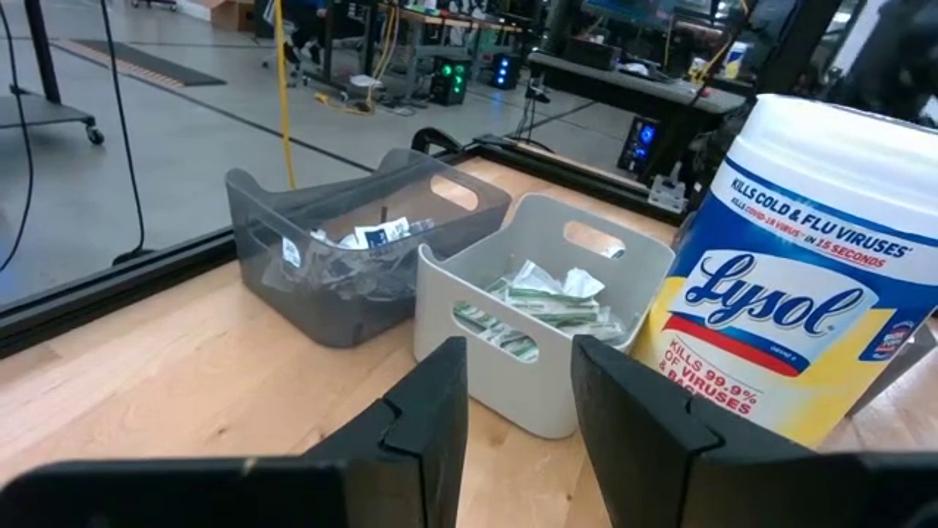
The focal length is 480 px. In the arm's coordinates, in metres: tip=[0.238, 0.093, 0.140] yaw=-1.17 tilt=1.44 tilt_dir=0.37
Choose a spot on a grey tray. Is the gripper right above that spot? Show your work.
Grey tray: at (345, 250)
Where the gripper would land: below the image
Error right in the image ≈ -0.072 m
Error up in the image ≈ 0.162 m
Image right, in the arm's axes = (cos(yaw), sin(yaw)) = (cos(-1.17), sin(-1.17)) = (0.390, -0.921)
Image up, in the arm's axes = (-sin(yaw), cos(yaw)) = (0.921, 0.390)
Move = error right × image right + error up × image up = -0.072 × (0.390, -0.921) + 0.162 × (0.921, 0.390) = (0.121, 0.129) m
Target = tip + move = (0.238, 0.093) + (0.121, 0.129) = (0.359, 0.222) m
Length of the move = √(0.121² + 0.129²) = 0.177 m
Lined up (within 0.02 m)? 0.177 ≥ 0.02, so no
